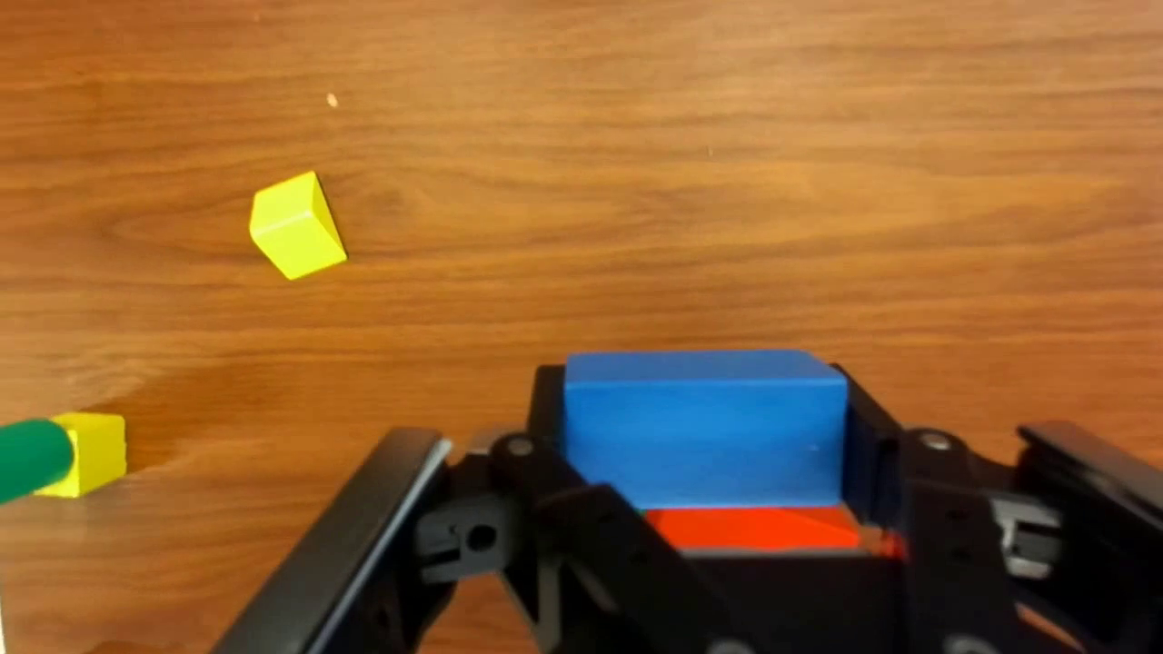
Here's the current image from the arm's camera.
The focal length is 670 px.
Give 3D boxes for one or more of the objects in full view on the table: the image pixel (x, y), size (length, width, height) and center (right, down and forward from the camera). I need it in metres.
yellow block: [292, 222]; [0.041, 0.033, 0.023]; [-0.125, -0.045, 0.296] m

